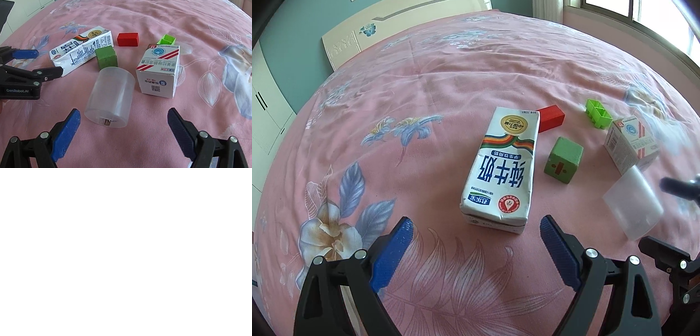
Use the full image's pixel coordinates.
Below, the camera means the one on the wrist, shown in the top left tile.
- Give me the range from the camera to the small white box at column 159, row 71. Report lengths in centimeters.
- 12.1 cm
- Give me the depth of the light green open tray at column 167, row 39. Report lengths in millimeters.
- 199 mm
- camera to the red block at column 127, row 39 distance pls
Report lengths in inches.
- 8.8 in
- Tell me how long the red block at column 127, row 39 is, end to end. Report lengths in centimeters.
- 4.3 cm
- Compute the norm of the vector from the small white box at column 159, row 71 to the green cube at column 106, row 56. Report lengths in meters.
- 0.092 m
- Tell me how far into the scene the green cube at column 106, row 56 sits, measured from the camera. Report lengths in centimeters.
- 18.2 cm
